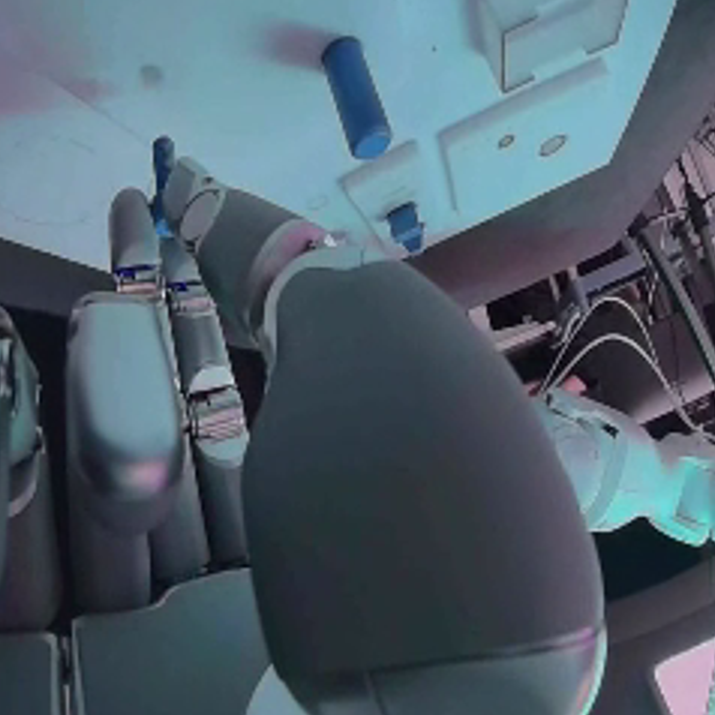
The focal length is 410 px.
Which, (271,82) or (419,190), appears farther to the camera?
(419,190)

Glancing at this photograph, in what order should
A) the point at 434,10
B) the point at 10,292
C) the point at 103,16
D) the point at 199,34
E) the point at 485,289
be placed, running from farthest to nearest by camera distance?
the point at 485,289
the point at 10,292
the point at 434,10
the point at 199,34
the point at 103,16

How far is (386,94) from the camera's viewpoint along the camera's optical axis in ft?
0.616

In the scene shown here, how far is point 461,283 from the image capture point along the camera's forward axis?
0.570m

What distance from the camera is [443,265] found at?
0.477 meters

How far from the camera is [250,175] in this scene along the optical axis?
0.211m

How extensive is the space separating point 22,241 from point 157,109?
122mm

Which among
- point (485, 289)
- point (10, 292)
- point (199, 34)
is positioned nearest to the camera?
point (199, 34)

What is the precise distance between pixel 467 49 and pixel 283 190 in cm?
12.3

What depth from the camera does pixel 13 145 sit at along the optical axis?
12.5 centimetres

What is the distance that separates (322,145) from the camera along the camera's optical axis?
0.684ft

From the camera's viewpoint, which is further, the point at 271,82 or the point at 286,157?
the point at 286,157

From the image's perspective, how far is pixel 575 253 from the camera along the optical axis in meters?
0.641

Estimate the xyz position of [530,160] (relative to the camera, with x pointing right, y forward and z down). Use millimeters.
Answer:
(135, 286, -116)

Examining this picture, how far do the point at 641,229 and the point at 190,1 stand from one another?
2.581 ft

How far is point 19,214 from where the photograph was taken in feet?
0.527

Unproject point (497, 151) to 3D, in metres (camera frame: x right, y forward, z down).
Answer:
(0.097, 0.256, -0.108)

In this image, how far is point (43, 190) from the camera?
155 mm

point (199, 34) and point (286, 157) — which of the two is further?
point (286, 157)

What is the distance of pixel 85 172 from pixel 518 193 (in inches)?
13.02

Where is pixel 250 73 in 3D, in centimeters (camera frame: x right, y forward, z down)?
(-4.1, 14.8, -9.4)

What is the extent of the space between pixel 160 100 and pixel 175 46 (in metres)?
0.025

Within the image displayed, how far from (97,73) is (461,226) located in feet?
1.078
